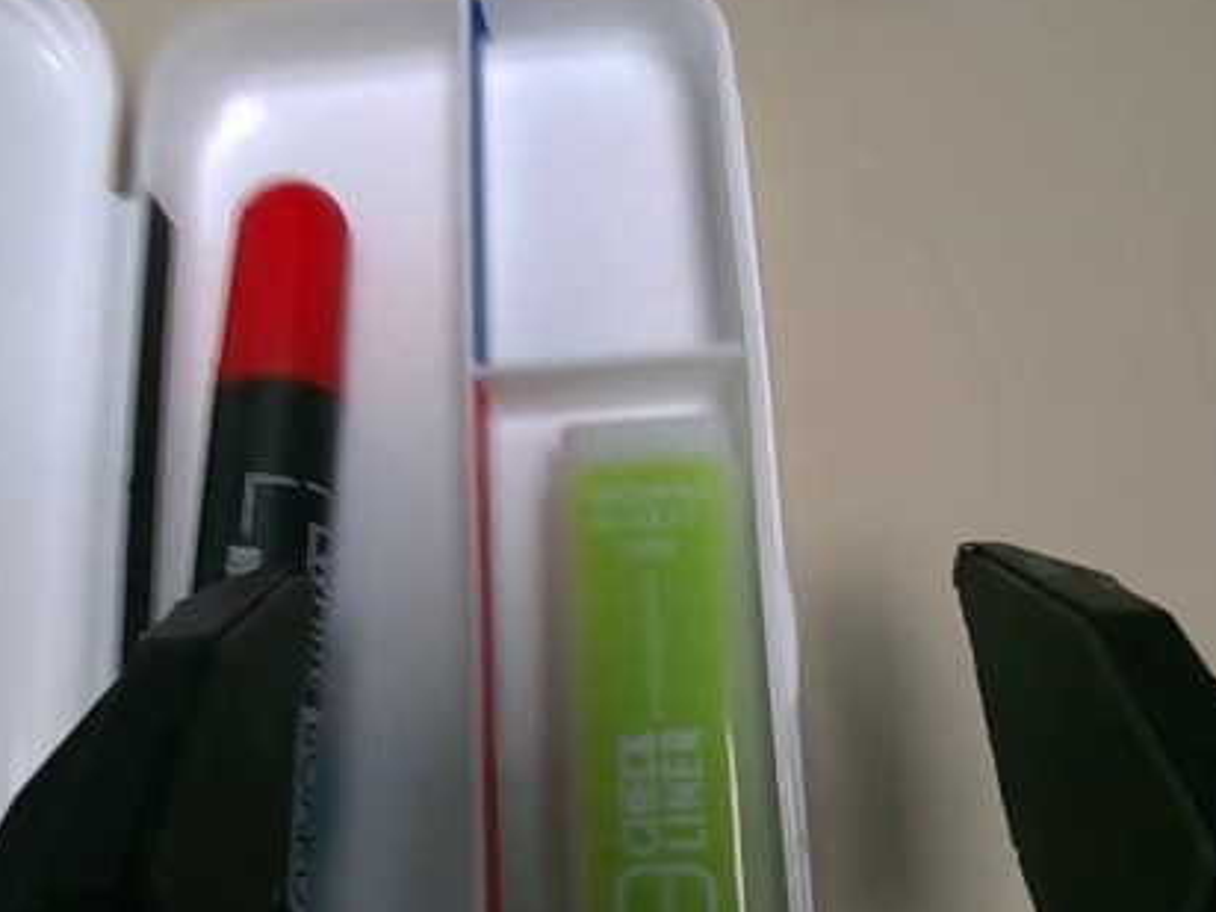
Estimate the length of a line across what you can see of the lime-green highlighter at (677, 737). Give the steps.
True size: about 2.4 cm
Edges: (572, 745), (766, 731)
Apparent size = sqrt((766 - 572)^2 + (745 - 731)^2) = 195 px
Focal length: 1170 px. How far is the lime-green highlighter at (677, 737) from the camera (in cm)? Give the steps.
Depth = focal length * true size / apparent size = 1170 * 2.4 / 195 = 14.4 cm
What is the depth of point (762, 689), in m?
0.147
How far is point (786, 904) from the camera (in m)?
0.141
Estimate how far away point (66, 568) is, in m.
0.152
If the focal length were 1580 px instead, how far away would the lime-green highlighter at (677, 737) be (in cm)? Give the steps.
Depth = focal length * true size / apparent size = 1580 * 2.4 / 195 = 19.4 cm
